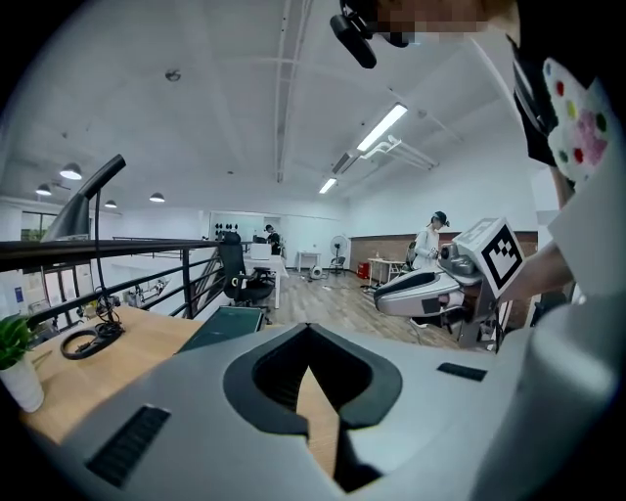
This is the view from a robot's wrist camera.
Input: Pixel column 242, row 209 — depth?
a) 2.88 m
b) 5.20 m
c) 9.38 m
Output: b
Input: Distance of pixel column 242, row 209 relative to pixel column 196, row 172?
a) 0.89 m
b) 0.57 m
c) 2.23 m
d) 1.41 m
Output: c
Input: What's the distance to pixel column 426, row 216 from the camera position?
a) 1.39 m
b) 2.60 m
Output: b
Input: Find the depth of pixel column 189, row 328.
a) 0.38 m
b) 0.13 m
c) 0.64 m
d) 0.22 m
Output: a
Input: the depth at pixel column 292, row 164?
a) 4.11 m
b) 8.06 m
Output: a
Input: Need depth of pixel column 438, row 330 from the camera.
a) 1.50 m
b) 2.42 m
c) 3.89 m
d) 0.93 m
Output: a
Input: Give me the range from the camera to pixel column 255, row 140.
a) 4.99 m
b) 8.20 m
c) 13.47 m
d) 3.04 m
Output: d
